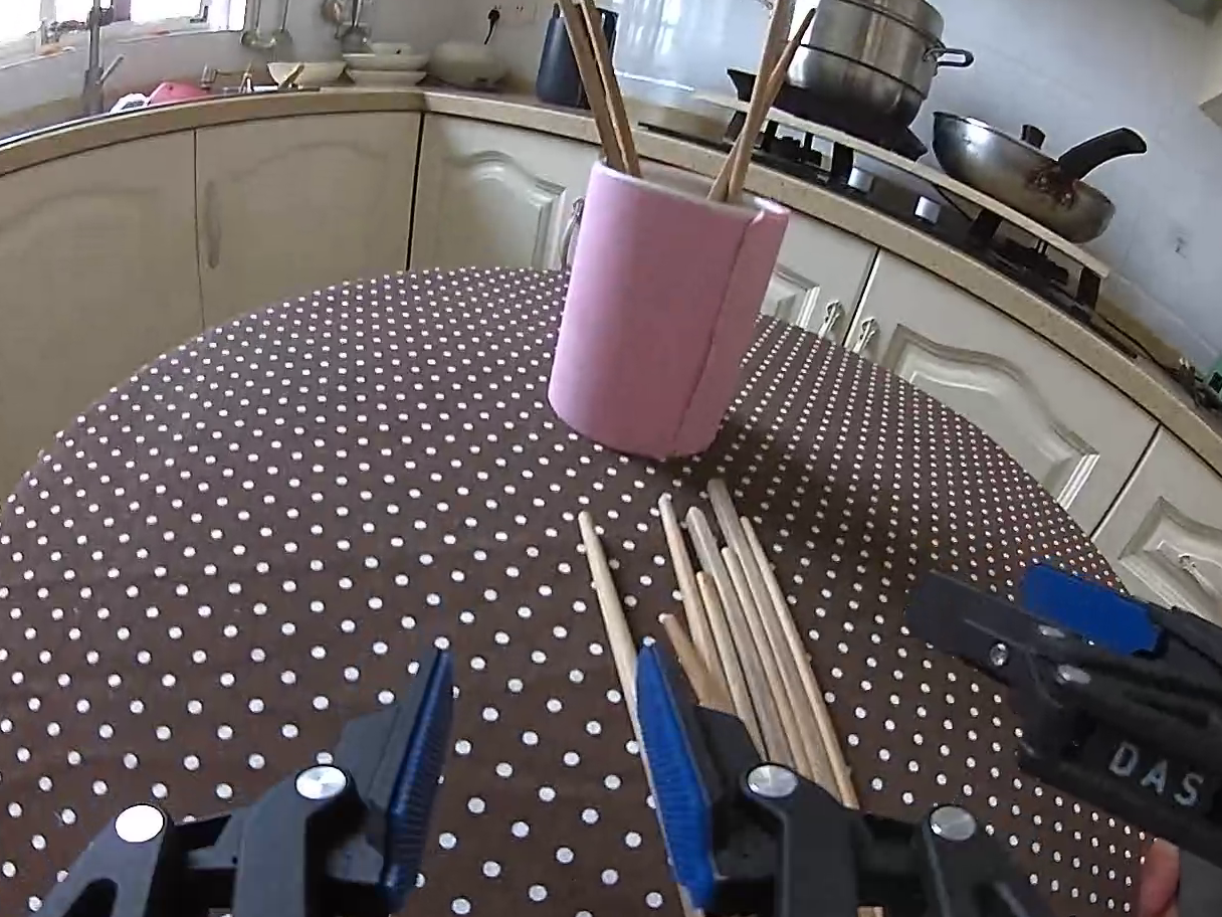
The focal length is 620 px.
Prompt: What's the distance to the pink holder from the camera position (inches)? Just the number.
Response: 8.2

Prompt: How wide is the pink holder from the gripper's point of view (inches)? Just the number.
Response: 3.0

